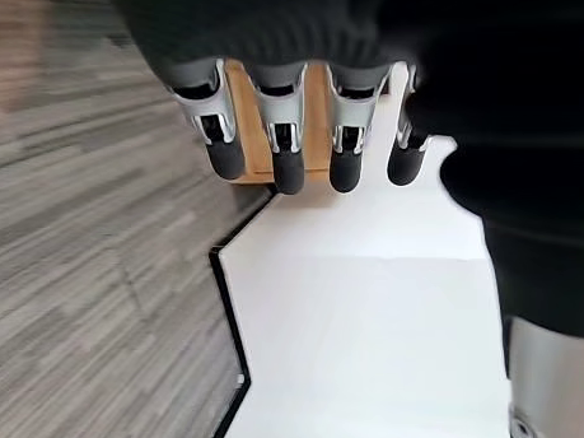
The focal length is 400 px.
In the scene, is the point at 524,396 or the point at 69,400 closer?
the point at 524,396

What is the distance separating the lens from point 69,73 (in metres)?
0.898

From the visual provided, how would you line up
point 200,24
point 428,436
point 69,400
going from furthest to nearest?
point 428,436
point 69,400
point 200,24

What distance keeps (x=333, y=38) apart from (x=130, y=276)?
3.375ft

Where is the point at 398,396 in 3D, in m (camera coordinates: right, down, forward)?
(0.376, 0.629, 1.314)

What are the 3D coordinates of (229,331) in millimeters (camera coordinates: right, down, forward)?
(-227, 411, 1448)

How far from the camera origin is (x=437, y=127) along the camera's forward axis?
0.247 ft

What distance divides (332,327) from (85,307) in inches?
28.27

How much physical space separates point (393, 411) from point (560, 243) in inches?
58.39

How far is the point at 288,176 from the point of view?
0.193m

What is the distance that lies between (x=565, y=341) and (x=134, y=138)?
109.1 cm

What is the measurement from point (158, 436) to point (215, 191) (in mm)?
759

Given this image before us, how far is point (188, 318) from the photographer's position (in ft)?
4.017

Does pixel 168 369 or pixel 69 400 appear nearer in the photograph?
pixel 69 400

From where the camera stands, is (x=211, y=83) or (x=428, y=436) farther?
(x=428, y=436)

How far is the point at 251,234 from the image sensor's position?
1447 millimetres

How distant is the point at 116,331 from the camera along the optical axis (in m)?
0.959

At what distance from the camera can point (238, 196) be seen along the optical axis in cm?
154.1

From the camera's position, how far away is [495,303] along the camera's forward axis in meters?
1.046

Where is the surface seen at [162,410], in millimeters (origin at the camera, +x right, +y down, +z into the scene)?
(-358, 530, 1096)

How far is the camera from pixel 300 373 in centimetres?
143.6

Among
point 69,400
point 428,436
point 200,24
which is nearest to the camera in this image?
point 200,24

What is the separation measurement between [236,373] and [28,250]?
0.919 meters
